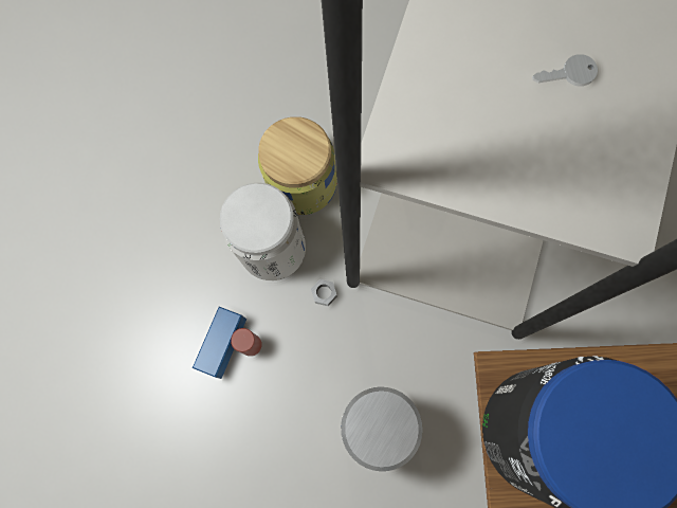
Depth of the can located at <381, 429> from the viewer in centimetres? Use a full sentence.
The can located at <381, 429> has a depth from the camera of 57.0 centimeters.
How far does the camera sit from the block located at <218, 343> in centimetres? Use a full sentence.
The block located at <218, 343> lies at roughly 67.0 centimeters from the camera.
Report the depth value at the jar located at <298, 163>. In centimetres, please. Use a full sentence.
The jar located at <298, 163> sits 64.3 centimeters from the camera.
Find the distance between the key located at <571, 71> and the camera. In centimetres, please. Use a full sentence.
Along the camera's viewing axis, the key located at <571, 71> is 40.9 centimeters out.
